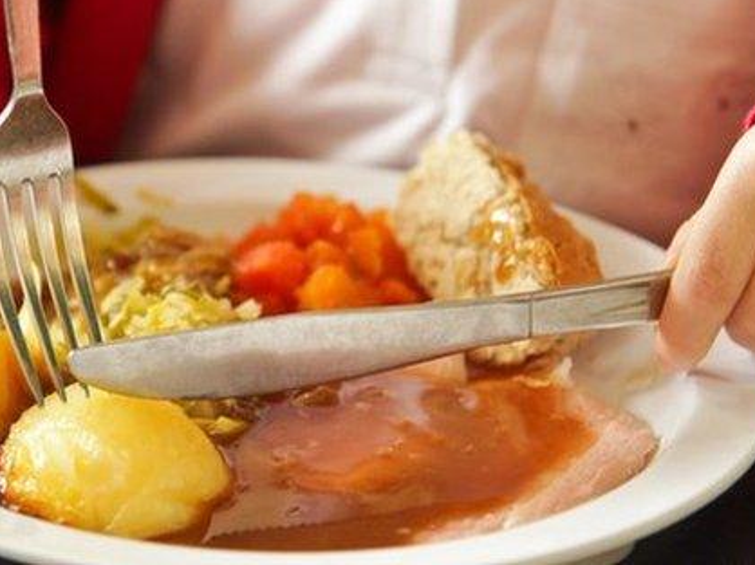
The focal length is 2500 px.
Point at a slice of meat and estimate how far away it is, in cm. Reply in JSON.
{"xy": [421, 463], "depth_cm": 60.6}
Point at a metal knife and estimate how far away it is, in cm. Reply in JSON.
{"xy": [351, 342], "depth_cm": 60.7}
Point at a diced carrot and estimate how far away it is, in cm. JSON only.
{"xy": [270, 269], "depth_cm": 69.3}
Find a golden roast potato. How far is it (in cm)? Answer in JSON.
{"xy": [109, 464], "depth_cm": 57.4}
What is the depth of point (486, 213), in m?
0.683
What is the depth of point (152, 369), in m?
0.593
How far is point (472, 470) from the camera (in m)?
0.605
